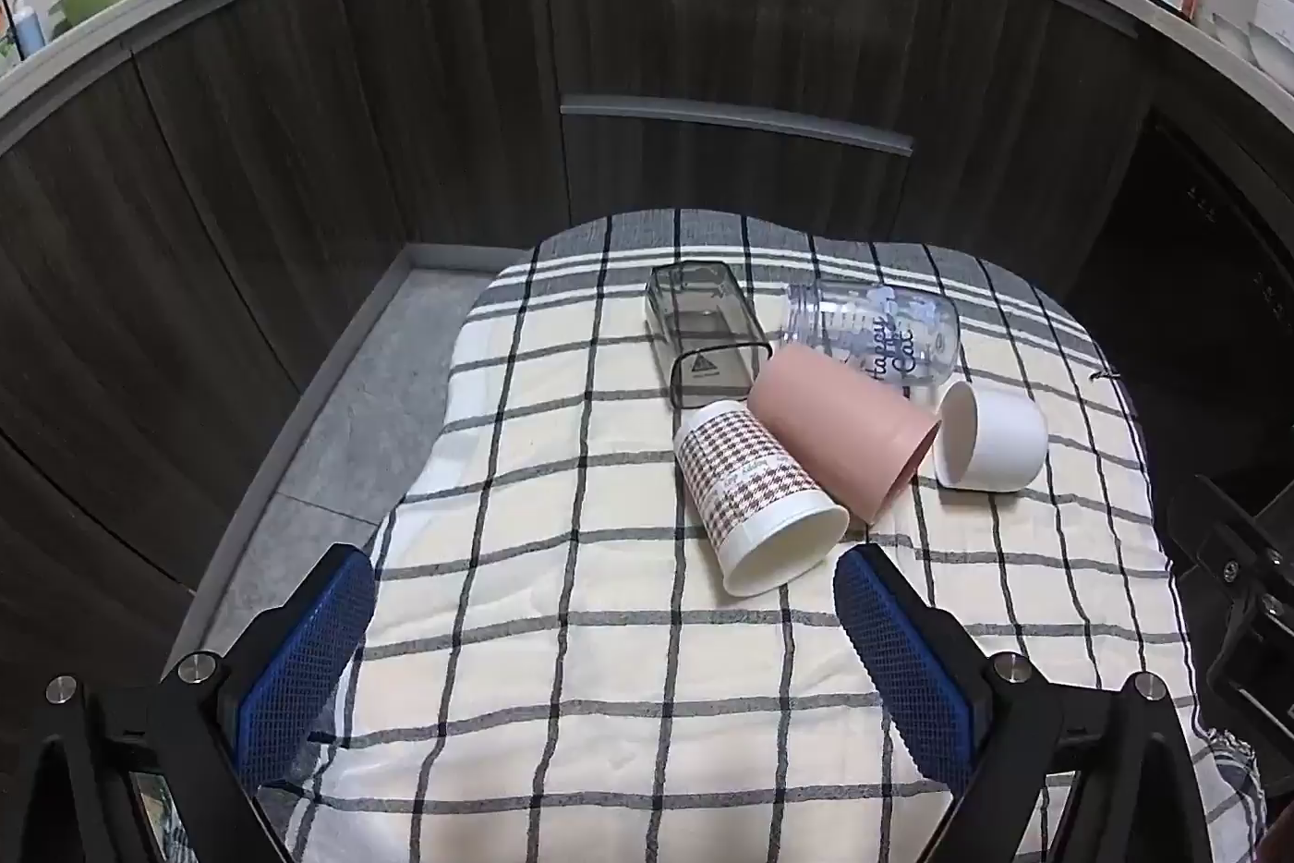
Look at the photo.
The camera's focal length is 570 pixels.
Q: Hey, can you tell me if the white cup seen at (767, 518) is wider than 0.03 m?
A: Yes
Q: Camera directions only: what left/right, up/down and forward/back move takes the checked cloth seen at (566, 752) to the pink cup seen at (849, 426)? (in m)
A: 0.154 m to the right, 0.162 m up, 0.050 m forward
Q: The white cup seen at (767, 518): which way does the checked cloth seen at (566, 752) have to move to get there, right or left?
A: Right
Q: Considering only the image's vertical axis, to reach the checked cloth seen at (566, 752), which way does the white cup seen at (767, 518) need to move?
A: Down
